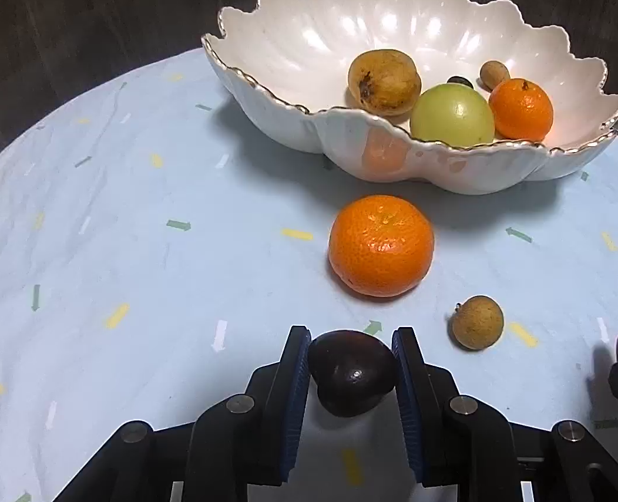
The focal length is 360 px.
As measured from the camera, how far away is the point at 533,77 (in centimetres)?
23.3

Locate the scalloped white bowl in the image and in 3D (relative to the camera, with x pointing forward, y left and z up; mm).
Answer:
(296,40), at (266, 14, 175)

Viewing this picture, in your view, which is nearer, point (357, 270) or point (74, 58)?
point (357, 270)

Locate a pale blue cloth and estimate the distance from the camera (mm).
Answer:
(120, 198), 203 mm

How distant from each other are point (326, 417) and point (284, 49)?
26.3 centimetres

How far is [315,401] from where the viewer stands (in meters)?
0.134

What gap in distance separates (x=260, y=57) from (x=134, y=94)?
0.431 feet

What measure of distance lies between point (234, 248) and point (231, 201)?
33 millimetres

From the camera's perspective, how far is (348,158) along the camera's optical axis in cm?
14.9

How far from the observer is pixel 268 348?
14.8 centimetres

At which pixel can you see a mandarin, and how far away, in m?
[380,245], 0.138 m

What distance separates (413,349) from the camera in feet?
0.332

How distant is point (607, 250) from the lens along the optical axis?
0.527 feet

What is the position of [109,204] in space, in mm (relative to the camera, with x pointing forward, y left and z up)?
(201, 126, 28)

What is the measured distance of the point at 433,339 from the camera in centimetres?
14.5

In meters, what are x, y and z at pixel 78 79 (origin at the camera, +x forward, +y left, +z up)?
(0.355, 0.302, 0.213)

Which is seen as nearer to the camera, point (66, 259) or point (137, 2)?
point (66, 259)

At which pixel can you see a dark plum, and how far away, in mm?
[351, 371], 99 mm

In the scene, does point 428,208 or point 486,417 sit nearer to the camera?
point 486,417

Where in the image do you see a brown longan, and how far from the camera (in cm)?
(477, 323), 12.9 cm

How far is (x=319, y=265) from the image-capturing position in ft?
0.559

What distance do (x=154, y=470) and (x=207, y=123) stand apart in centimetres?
22.9
